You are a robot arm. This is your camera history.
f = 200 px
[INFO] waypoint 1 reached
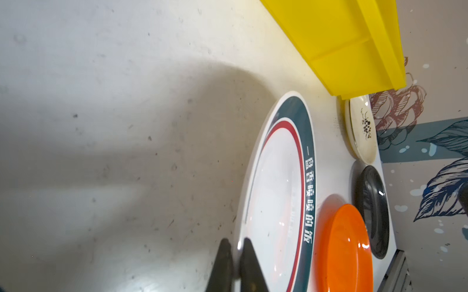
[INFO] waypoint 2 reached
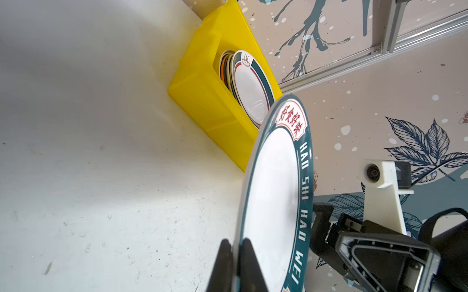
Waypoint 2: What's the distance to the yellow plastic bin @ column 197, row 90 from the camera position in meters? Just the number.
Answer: 0.298
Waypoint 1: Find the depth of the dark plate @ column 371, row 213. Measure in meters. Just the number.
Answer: 0.381
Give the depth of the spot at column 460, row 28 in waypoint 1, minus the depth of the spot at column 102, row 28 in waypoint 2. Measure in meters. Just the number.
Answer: 0.181
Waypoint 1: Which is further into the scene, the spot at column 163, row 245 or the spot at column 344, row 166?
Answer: spot at column 344, row 166
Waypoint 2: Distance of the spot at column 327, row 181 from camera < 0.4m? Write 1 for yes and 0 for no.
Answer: 0
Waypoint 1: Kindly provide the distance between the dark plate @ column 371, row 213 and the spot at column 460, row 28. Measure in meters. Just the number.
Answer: 0.439
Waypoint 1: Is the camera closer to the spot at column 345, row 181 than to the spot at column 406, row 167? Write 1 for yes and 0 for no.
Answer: 1
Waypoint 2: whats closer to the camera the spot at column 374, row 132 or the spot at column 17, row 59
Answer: spot at column 17, row 59
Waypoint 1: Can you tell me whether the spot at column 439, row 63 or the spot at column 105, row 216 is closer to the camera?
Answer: spot at column 105, row 216
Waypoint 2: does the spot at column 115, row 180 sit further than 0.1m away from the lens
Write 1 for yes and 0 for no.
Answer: 1
